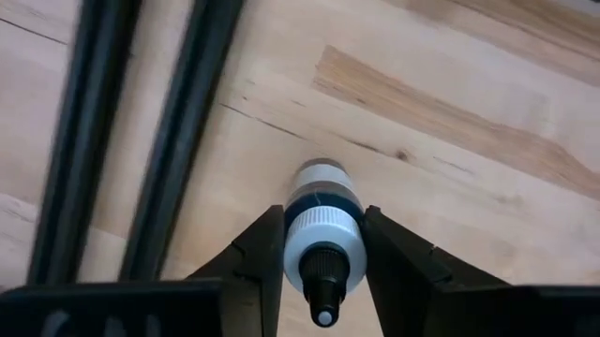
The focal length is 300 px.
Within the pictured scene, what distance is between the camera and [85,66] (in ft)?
0.565

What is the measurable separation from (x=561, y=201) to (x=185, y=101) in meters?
0.233

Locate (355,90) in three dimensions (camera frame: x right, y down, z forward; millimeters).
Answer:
(32, -50, 185)

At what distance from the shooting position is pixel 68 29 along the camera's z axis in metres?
0.173

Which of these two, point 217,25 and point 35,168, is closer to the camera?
point 217,25

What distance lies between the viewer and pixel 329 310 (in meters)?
0.075

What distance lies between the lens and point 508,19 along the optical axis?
0.172m

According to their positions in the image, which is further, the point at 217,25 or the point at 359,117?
the point at 359,117

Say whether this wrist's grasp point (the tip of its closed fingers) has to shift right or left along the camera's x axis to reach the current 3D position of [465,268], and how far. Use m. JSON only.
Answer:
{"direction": "right", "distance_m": 0.024}

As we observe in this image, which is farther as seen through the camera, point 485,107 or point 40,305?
point 485,107

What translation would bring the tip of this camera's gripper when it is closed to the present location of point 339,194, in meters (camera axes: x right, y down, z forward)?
(0.003, -0.011, 0.001)

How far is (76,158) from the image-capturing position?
7.26 inches

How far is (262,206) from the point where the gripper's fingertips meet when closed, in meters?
0.102

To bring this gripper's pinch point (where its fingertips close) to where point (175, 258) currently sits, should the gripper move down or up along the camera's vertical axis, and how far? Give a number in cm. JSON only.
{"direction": "down", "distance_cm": 4.3}

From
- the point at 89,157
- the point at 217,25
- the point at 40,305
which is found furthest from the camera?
the point at 89,157

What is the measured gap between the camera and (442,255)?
6.9 centimetres

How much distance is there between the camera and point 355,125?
190 mm

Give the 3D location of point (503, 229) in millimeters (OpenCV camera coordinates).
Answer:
(126, 37, 189)

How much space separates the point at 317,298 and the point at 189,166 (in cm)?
14.0

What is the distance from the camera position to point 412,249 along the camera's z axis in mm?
72

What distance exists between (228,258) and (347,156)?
0.138 meters

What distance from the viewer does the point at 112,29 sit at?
16.8cm

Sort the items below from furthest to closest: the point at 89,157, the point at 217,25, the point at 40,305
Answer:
the point at 89,157
the point at 217,25
the point at 40,305

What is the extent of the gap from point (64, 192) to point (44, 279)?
0.212ft

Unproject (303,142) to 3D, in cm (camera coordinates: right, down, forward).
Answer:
(0.0, -1.9, 19.4)

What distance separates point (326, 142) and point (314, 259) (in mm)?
115

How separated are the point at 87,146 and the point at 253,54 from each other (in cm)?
11.5
